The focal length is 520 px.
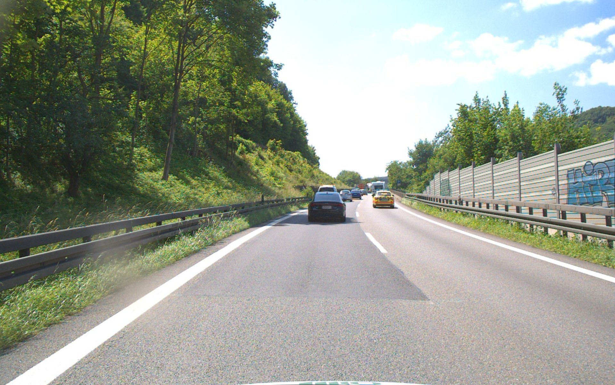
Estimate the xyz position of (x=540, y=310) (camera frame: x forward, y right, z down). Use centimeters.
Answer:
(693, 306, 155)

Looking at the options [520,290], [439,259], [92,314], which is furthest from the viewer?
[439,259]

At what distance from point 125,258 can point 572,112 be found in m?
22.3

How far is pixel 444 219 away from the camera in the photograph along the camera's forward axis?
29208mm

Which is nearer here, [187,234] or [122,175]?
[187,234]

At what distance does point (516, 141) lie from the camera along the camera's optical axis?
98.7 ft

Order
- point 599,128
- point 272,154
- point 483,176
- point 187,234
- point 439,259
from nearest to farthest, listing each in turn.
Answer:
point 439,259 → point 187,234 → point 599,128 → point 483,176 → point 272,154

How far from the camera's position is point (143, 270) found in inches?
356

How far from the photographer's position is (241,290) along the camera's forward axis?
7.86 metres

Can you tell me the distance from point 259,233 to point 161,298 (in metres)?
11.0

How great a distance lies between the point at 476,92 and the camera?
36.7 m

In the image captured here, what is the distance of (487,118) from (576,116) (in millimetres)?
10339

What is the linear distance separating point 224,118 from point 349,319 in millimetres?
45608

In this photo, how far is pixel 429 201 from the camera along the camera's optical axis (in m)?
38.6

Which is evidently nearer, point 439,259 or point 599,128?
point 439,259

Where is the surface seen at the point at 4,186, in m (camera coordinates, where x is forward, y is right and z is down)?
(21.99, -13.07, -0.10)

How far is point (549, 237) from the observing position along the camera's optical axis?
16567 millimetres

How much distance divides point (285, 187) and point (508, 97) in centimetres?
2414

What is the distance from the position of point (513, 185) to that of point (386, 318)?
65.0 feet

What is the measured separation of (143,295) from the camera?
24.0 feet

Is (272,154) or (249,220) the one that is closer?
(249,220)

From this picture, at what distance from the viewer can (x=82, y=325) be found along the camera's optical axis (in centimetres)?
583

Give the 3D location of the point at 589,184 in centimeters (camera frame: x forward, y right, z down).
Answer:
(1700, 911, -15)
